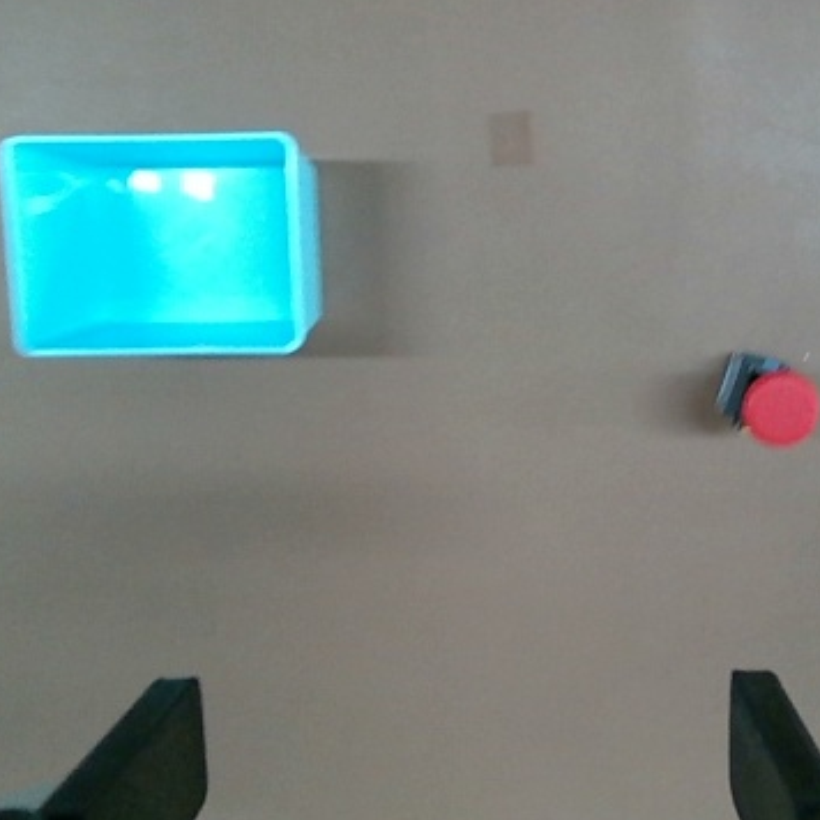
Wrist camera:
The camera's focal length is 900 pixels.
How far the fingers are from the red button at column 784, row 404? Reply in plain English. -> That's about 32.4 centimeters.
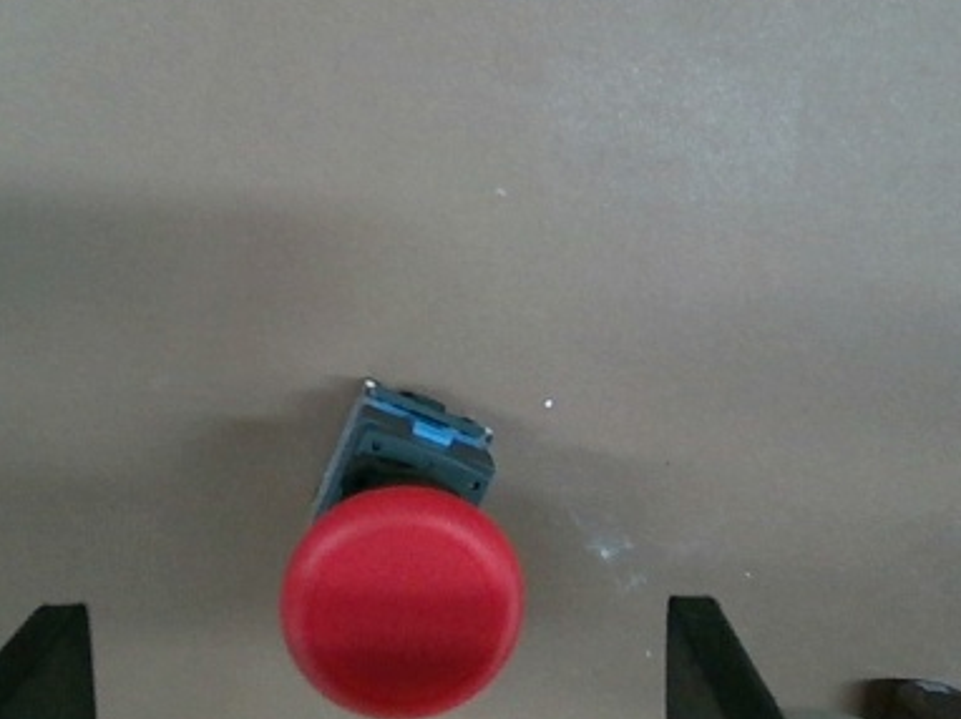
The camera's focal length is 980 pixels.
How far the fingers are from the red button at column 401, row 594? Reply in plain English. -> That's about 0.8 centimeters.
